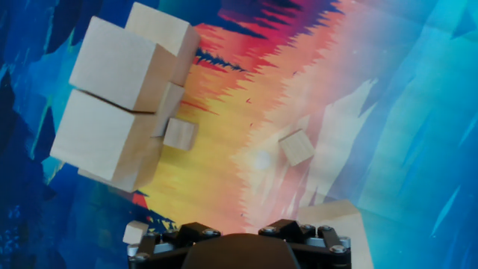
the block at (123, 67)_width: 7.9 centimetres
